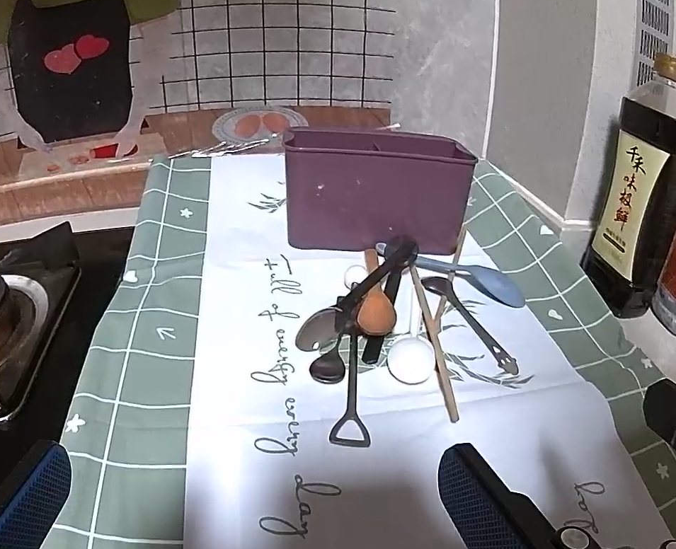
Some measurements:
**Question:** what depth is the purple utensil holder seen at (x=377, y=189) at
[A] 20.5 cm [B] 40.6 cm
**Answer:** B

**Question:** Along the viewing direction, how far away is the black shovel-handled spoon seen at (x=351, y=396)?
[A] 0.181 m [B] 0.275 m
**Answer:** B

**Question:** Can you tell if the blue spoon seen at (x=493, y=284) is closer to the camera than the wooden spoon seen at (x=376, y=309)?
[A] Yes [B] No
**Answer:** B

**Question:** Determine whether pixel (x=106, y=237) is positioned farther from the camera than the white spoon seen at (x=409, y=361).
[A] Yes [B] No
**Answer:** A

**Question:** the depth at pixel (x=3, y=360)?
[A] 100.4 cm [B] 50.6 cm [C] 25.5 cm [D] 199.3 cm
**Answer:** C

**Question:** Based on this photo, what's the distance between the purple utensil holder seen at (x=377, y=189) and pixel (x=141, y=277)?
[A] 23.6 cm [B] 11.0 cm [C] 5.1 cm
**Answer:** A

